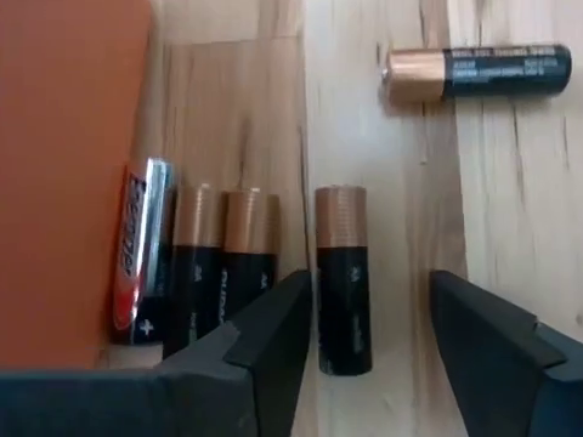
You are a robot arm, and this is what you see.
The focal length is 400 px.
Input: After swapping the positions of the Duracell battery at <341, 200> and the dark battery at <249, 259> in an editor, which side of the dark battery at <249, 259> is the Duracell battery at <341, 200> on, left or right?
Output: left
Input: After a 180-degree roll of the camera about its lens axis, is the Duracell battery at <341, 200> pictured to the right or left of the dark battery at <249, 259>?
Output: left
